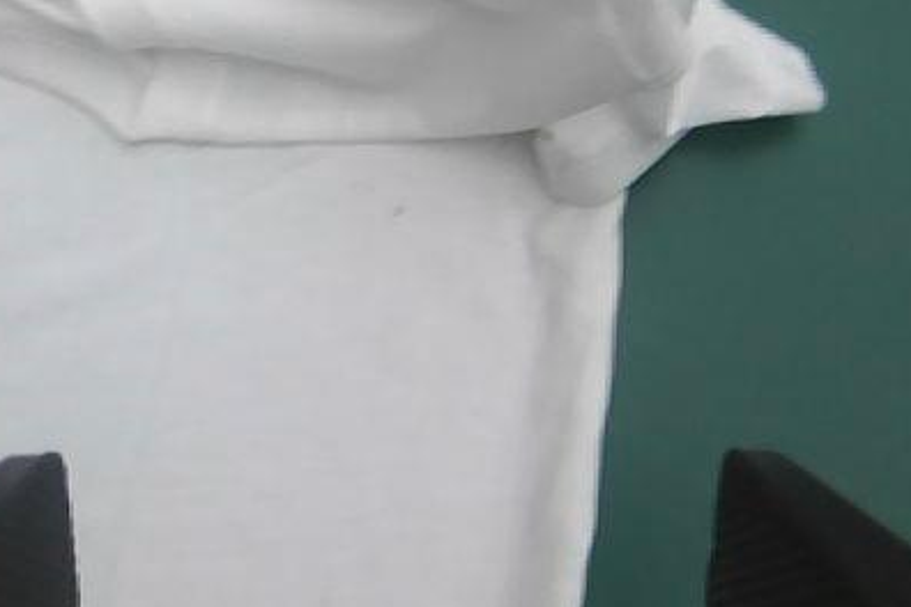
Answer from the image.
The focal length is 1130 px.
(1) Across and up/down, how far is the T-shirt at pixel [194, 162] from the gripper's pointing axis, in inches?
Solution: Left 2.3 in, down 1.3 in.
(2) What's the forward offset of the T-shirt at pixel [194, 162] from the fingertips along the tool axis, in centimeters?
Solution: Around 24.5 cm.
